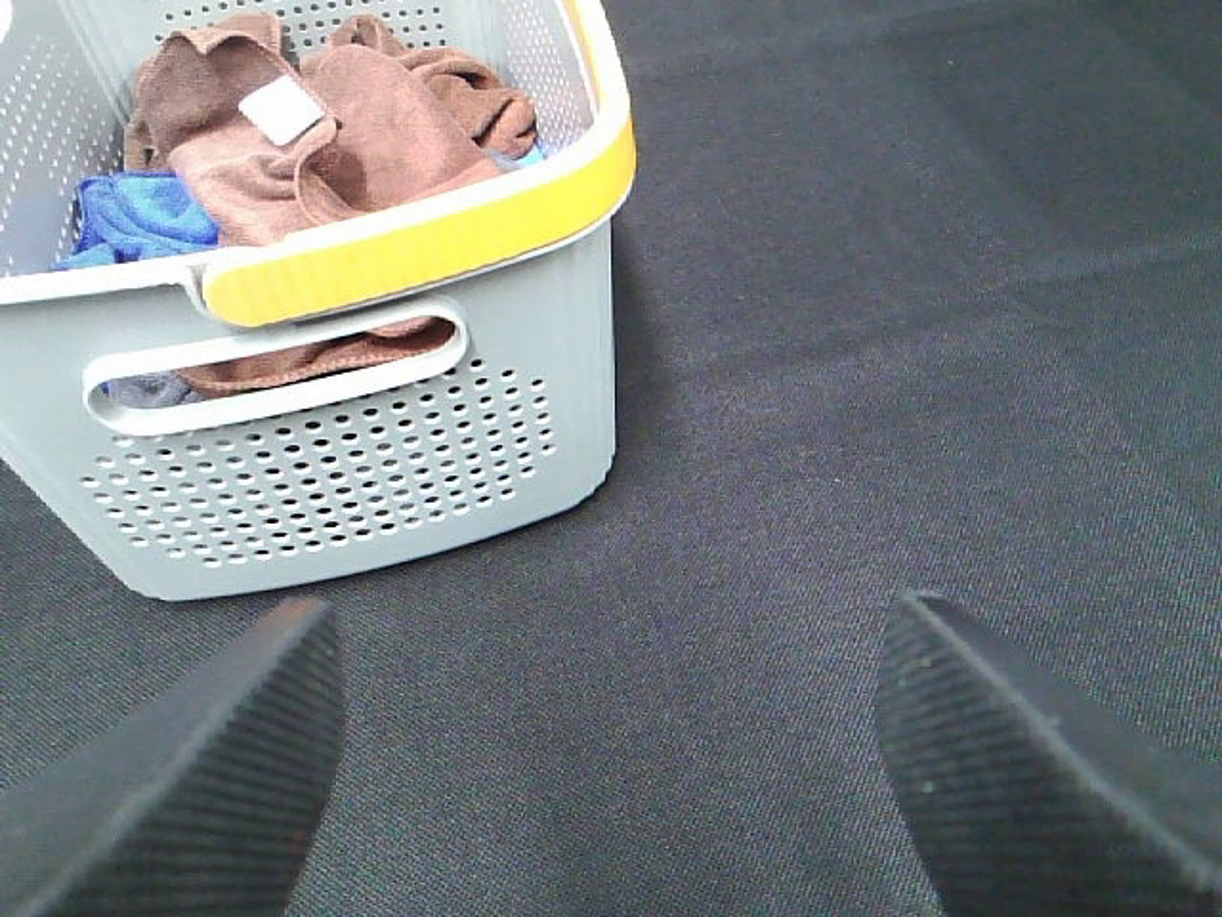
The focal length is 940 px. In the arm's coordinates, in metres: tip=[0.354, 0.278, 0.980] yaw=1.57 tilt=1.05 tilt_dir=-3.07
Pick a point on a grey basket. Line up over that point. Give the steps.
Grey basket: pixel (382, 459)
Spot straight below the gripper: below the picture
Offset right in the picture ≈ -0.102 m
Offset up in the picture ≈ 0.164 m
Picture right, in the arm's axes = (cos(yaw), sin(yaw)) = (cos(1.57), sin(1.57)) = (0.001, 1.000)
Picture up, in the arm's axes = (-sin(yaw), cos(yaw)) = (-1.000, 0.001)
Move = offset right · picture right + offset up · picture up = -0.102 · (0.001, 1.000) + 0.164 · (-1.000, 0.001) = (-0.164, -0.102) m
Goal = tip + move = (0.354, 0.278) + (-0.164, -0.102) = (0.190, 0.176) m
Length of the move = √((-0.164)² + (-0.102)²) = 0.193 m
Lined up to begin with (within 0.02 m)? 0.193 ≥ 0.02, so no
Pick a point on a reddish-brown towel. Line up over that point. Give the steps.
Reddish-brown towel: pixel (335, 125)
Spot straight below the gripper: below the picture
Offset right in the picture ≈ -0.155 m
Offset up in the picture ≈ 0.371 m
Picture right, in the arm's axes = (cos(yaw), sin(yaw)) = (cos(1.57), sin(1.57)) = (0.001, 1.000)
Picture up, in the arm's axes = (-sin(yaw), cos(yaw)) = (-1.000, 0.001)
Move = offset right · picture right + offset up · picture up = -0.155 · (0.001, 1.000) + 0.371 · (-1.000, 0.001) = (-0.371, -0.155) m
Goal = tip + move = (0.354, 0.278) + (-0.371, -0.155) = (-0.017, 0.123) m
Length of the move = √((-0.371)² + (-0.155)²) = 0.402 m
Lined up to begin with (within 0.02 m)? 0.402 ≥ 0.02, so no
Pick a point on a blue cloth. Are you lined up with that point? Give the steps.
Blue cloth: pixel (125, 214)
Spot straight below the gripper: below the picture
Offset right in the picture ≈ -0.256 m
Offset up in the picture ≈ 0.323 m
Picture right, in the arm's axes = (cos(yaw), sin(yaw)) = (cos(1.57), sin(1.57)) = (0.001, 1.000)
Picture up, in the arm's axes = (-sin(yaw), cos(yaw)) = (-1.000, 0.001)
Move = offset right · picture right + offset up · picture up = -0.256 · (0.001, 1.000) + 0.323 · (-1.000, 0.001) = (-0.323, -0.256) m
Goal = tip + move = (0.354, 0.278) + (-0.323, -0.256) = (0.031, 0.022) m
Length of the move = √((-0.323)² + (-0.256)²) = 0.412 m
Lined up (within 0.02 m)? 0.412 ≥ 0.02, so no
